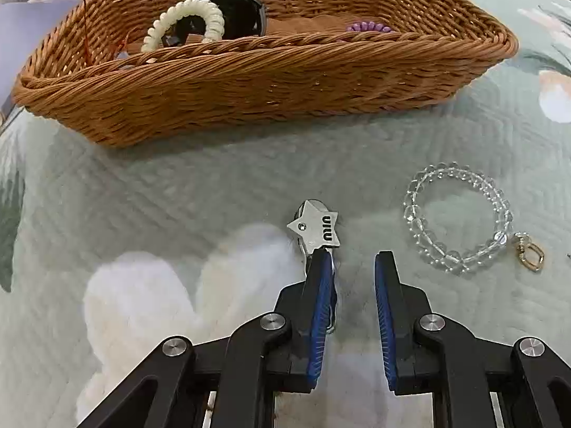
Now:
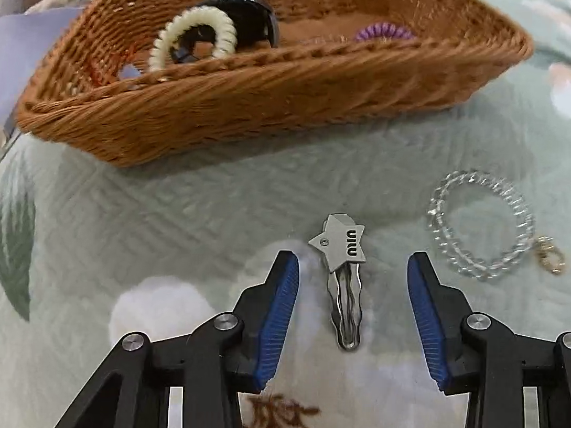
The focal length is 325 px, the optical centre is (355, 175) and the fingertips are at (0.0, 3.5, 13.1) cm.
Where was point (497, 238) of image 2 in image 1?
[473, 232]
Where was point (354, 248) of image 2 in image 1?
[329, 234]
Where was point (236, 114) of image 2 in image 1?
[220, 100]
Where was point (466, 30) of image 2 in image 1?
[452, 30]
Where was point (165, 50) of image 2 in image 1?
[158, 39]
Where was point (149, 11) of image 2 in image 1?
[146, 4]
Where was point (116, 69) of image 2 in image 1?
[111, 57]
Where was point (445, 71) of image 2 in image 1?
[426, 65]
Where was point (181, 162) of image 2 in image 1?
[165, 145]
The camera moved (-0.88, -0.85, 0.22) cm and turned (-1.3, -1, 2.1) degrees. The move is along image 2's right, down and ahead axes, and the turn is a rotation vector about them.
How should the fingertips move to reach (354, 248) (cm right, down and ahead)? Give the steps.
Same point in image 1: (329, 234)
Lens distortion: small
Without the rotation = (329, 234) rotated by (1.3, 1, -2.1) degrees = (337, 227)
Shift in y = 227 − 248 = -21 px
Pixels from centre = 227 − 175 = 52 px
Depth = (focal length × move down − pixels from centre × move ahead) ÷ shift = (325 × (-0.85) − 52 × 0.22) ÷ (-21) = (-276.25 − 11.44) ÷ (-21) = -287.69 ÷ (-21) = 13.7 cm
Right of the camera = (x − centre x) × depth ÷ focal length = (354 − 355) × 13.7 ÷ 325 = 0.0 cm
Down from the camera = (y − centre y) × depth ÷ focal length = (248 − 175) × 13.7 ÷ 325 = 3.1 cm
From the fingertips = (right, down, depth) − fingertips = (0.0, 3.1, 13.7) − (0.0, 3.5, 13.1) = (0.0, -0.4, 0.6) cm
Would the fingertips close on that exact spot? maybe
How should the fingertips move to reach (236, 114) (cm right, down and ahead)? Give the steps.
Same point in image 1: (220, 100)
Lens distortion: too large to triangulate
Depth by eye ≈ 14.1 cm
Right of the camera ≈ -5.5 cm
Down from the camera ≈ -2.8 cm
From the fingertips = (right, down, depth) − fingertips = (-5.5, -2.8, 14.1) − (0.0, 3.5, 13.1) = (-5.5, -6.3, 1.0) cm
Would the fingertips close on that exact spot? no
